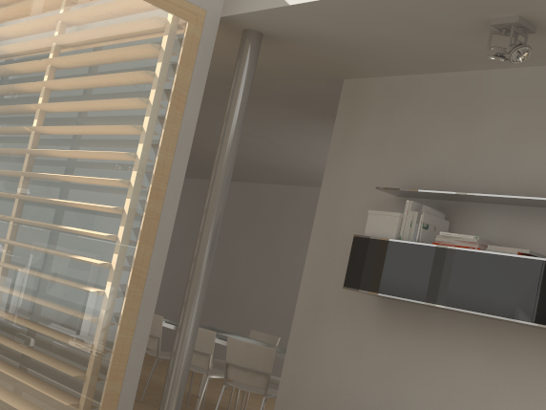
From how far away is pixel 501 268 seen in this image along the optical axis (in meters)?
4.05

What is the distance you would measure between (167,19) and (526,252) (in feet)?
7.30

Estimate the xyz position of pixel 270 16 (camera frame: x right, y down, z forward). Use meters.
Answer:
(-0.01, -1.02, 4.63)

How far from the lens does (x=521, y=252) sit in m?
4.03

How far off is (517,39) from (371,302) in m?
1.78

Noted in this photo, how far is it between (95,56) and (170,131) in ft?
1.93

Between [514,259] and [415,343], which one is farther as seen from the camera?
[415,343]

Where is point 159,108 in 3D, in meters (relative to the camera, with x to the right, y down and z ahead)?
(-0.61, -0.52, 4.59)

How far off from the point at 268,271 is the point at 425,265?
708 cm

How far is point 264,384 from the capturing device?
22.1 ft

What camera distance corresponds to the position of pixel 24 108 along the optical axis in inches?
161

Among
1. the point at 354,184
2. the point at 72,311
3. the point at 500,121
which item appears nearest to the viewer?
the point at 72,311

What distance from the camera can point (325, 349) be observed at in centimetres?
515

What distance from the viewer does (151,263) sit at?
15.1 feet

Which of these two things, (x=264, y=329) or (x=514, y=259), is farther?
(x=264, y=329)

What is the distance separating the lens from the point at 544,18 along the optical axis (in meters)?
3.86

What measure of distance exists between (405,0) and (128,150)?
161 cm

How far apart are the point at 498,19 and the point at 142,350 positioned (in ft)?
8.20

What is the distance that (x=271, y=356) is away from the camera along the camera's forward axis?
670 cm

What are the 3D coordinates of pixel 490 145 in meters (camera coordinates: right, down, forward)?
(1.17, -0.32, 4.62)

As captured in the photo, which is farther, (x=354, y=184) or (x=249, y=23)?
(x=354, y=184)

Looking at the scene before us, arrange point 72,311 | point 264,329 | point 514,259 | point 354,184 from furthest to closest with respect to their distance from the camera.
point 264,329, point 354,184, point 72,311, point 514,259

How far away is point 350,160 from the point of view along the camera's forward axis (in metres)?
5.37
